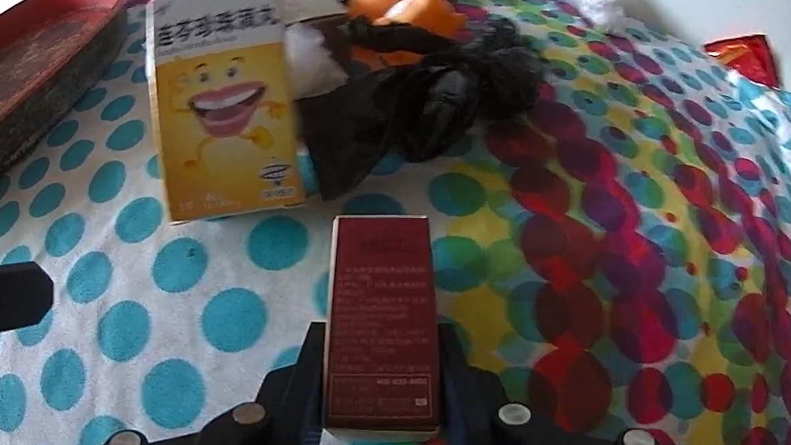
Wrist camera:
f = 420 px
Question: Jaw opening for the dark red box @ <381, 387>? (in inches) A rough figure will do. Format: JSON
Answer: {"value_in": 1}

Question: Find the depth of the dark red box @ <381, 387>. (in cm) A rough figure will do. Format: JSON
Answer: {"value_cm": 9}

